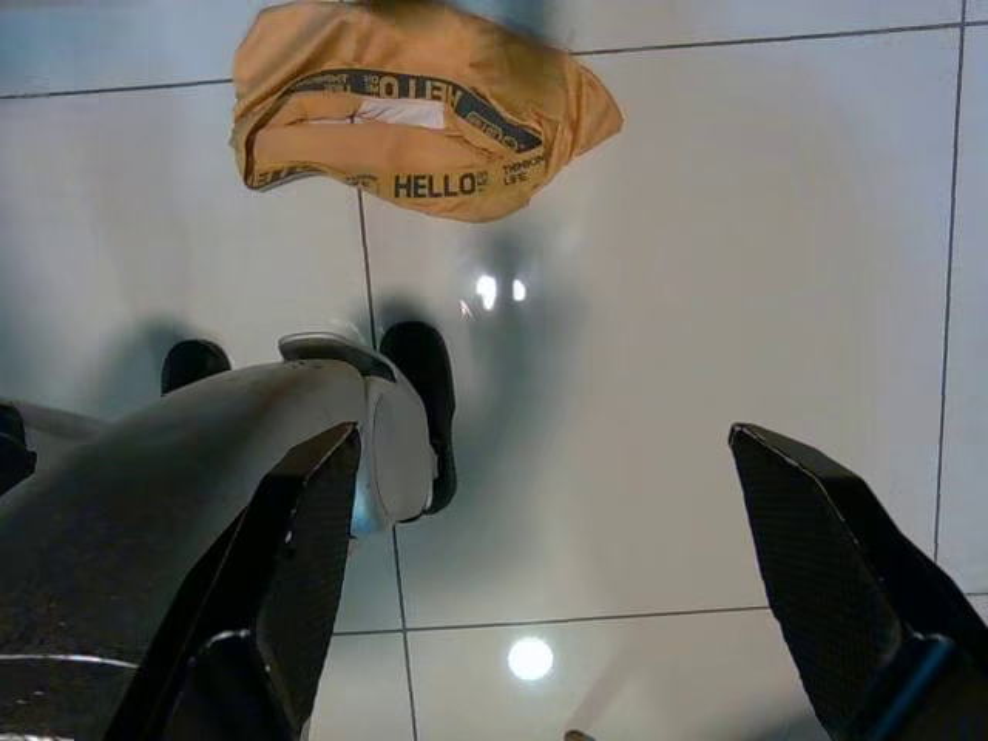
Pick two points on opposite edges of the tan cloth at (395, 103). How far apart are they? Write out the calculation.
Actual size ≈ 35.1 cm
Edge pixels: (235, 79), (607, 135)
Size in the image = √((607 − 235)² + (135 − 79)²) = 376 px
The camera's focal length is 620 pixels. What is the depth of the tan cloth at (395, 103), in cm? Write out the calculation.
Depth = focal length × actual size ÷ size in the image = 620 × 35.1 ÷ 376 = 57.9 cm
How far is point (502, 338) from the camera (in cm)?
63.1
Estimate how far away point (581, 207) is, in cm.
60.8
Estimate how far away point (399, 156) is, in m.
0.586
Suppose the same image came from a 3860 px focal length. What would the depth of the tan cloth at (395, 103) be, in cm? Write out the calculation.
Depth = focal length × actual size ÷ size in the image = 3860 × 35.1 ÷ 376 = 360.3 cm
